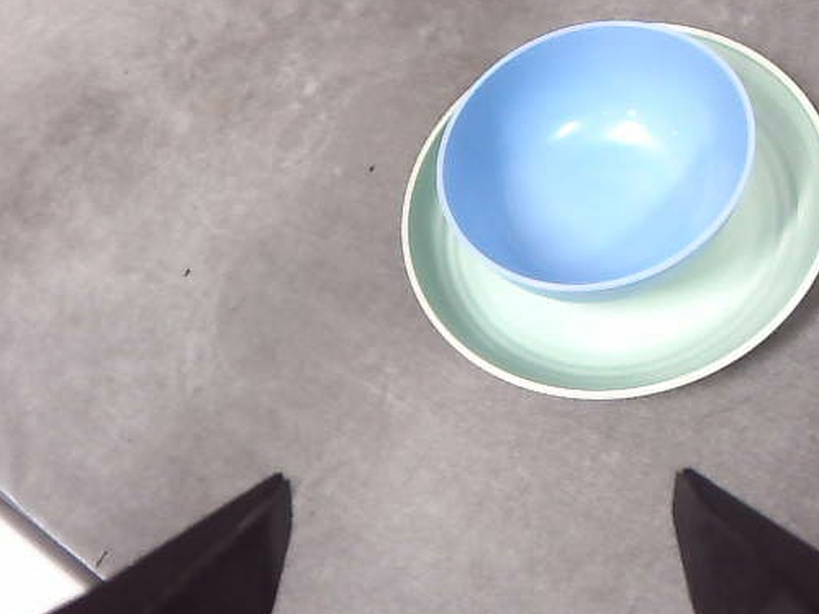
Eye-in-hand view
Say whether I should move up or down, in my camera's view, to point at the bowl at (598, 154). It's up.
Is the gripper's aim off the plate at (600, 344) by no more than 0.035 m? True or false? false
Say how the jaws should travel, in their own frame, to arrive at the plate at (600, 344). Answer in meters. It's 0.054 m right, 0.062 m down and 0.209 m forward in the gripper's frame.
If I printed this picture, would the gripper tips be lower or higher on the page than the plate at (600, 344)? In the picture, the gripper tips appear lower than the plate at (600, 344).
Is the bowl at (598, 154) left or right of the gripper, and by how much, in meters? Looks like 0.061 m right.
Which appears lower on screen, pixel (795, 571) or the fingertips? Pixel (795, 571) is lower in the picture.
